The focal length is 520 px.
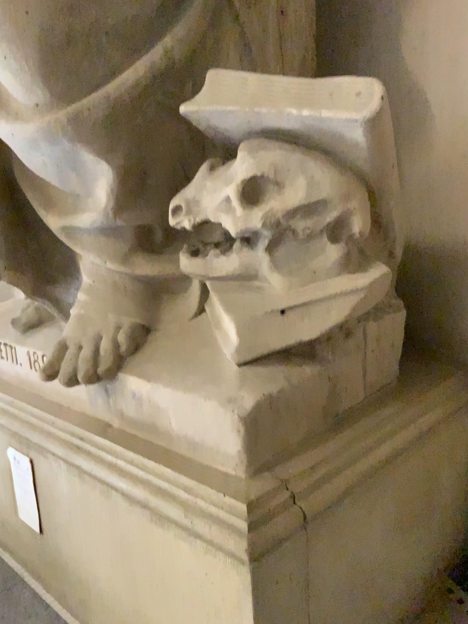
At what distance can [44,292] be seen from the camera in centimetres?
139

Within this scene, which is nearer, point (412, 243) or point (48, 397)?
point (48, 397)

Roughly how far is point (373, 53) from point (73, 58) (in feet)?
3.24

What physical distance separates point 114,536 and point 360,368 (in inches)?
25.0

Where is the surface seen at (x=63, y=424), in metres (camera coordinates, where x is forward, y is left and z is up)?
(1.22, 0.40, -0.27)

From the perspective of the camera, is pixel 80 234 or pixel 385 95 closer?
pixel 80 234

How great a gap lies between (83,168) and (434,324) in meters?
1.07

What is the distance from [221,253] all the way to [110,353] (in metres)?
0.33

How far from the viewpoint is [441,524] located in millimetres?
1337

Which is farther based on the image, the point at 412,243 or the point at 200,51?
the point at 412,243

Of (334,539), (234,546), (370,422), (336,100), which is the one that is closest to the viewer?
(234,546)

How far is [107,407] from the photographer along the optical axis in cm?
119

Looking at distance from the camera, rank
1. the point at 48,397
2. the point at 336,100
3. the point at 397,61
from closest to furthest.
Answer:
the point at 336,100, the point at 48,397, the point at 397,61

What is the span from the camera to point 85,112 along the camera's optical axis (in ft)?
3.36

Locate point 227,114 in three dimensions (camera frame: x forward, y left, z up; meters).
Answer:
(0.98, 0.02, 0.37)

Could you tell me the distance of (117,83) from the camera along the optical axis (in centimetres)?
104

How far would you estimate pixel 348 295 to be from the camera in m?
0.99

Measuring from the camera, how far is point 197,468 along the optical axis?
3.09ft

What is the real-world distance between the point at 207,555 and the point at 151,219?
729mm

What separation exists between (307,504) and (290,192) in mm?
556

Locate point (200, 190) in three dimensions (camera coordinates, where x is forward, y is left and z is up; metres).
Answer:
(1.07, 0.07, 0.24)

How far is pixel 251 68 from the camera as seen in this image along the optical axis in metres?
1.33

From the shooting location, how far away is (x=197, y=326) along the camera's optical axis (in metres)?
1.16
